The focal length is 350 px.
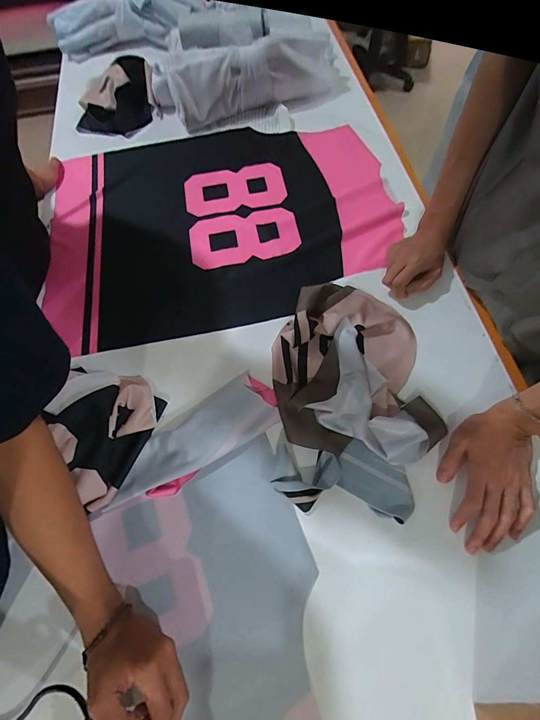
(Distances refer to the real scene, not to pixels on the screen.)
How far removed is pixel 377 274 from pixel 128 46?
112.3 centimetres

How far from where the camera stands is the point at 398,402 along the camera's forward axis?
532 millimetres

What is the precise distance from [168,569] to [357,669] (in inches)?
9.85

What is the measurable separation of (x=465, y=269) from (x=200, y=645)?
65.8 cm

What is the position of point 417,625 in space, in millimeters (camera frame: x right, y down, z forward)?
(173, 312, 415)

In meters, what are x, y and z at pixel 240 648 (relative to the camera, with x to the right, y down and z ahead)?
(-0.035, 0.344, 0.420)

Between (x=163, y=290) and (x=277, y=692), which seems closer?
(x=277, y=692)

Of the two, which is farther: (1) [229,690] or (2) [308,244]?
(2) [308,244]

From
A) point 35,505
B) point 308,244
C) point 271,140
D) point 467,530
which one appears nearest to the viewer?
point 35,505

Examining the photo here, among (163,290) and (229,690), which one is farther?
(163,290)

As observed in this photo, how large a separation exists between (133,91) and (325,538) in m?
1.13

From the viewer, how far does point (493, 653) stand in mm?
402

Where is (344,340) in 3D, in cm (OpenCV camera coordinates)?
(12.1, -3.2, 57.3)

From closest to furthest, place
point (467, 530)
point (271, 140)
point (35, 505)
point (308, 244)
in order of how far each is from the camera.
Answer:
point (35, 505) < point (467, 530) < point (308, 244) < point (271, 140)

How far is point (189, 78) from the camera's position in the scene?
87.0cm

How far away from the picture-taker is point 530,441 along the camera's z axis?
0.48m

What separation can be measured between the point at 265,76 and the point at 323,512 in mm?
981

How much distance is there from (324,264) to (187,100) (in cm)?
55.4

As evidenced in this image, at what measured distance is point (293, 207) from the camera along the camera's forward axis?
2.441ft

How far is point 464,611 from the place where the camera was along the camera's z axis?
422mm

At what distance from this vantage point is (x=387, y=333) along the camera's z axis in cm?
57.4

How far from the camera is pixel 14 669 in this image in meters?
0.42

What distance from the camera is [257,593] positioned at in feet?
1.44
